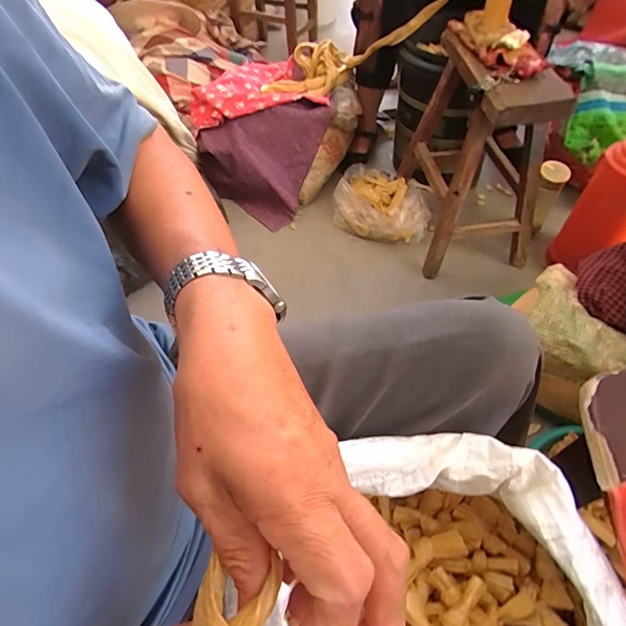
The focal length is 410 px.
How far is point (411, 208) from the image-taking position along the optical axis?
3.727 feet

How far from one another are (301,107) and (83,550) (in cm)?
111.2

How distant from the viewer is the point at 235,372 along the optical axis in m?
0.182

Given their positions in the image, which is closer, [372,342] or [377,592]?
[377,592]

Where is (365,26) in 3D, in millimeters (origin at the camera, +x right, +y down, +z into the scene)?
(138, -758, 1084)

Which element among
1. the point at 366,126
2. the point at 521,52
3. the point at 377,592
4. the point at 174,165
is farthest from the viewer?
the point at 366,126

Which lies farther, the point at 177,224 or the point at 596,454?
the point at 596,454

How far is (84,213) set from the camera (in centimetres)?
22.7

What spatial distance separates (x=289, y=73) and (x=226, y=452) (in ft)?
4.487

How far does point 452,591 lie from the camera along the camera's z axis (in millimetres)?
353

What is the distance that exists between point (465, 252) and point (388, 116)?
671mm

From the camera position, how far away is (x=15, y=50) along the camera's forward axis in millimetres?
178

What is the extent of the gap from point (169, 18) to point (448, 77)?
1.119 metres

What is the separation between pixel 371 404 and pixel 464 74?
749 millimetres

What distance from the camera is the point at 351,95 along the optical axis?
47.28 inches

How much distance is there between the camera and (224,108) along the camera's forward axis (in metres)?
1.088

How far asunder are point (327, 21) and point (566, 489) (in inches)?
103.73

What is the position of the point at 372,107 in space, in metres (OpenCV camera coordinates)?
(0.188, -0.648, 1.291)

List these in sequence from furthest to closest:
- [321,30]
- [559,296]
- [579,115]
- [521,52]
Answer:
[321,30]
[579,115]
[521,52]
[559,296]

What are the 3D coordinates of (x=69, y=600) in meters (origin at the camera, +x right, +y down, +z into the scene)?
(-0.113, 0.134, 0.191)

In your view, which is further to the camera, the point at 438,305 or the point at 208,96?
the point at 208,96

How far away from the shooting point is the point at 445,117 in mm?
1111

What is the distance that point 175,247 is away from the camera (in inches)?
9.08
